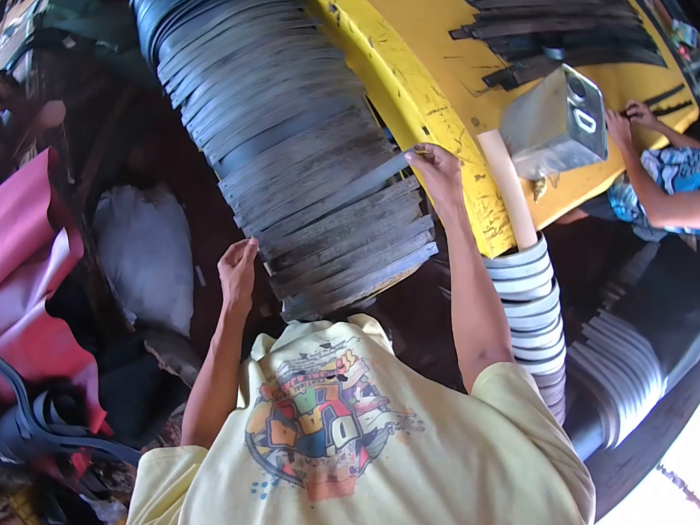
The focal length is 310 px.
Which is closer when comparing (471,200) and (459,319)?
(459,319)

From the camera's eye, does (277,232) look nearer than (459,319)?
No

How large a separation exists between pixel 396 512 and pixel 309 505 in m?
0.065

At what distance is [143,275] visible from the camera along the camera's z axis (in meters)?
1.085

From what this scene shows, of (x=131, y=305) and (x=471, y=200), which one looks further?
(x=131, y=305)

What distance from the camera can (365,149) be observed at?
1.823 ft

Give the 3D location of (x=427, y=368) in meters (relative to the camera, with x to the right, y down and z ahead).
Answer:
(0.391, 0.515, 1.459)

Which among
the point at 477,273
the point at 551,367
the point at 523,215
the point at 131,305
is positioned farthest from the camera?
the point at 131,305

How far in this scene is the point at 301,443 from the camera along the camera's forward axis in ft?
0.865

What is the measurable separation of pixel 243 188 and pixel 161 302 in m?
0.865

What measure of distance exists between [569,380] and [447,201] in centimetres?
87.4

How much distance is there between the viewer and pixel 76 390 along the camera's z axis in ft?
1.704

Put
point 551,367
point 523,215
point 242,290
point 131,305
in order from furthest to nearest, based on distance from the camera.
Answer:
point 131,305
point 551,367
point 523,215
point 242,290

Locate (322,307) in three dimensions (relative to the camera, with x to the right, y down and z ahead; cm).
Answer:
(-5.3, 8.8, 60.2)

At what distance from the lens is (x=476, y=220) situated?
1.936ft

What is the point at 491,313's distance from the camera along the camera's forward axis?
39.4cm

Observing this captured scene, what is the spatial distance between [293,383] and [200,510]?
21.2cm

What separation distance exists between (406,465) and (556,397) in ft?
2.192

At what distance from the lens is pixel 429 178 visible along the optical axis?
465 mm

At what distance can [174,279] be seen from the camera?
3.766 ft

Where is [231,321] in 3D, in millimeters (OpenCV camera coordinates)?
(-184, 91, 457)

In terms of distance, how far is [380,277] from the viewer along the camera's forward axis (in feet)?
1.974

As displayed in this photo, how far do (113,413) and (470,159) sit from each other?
3.292ft
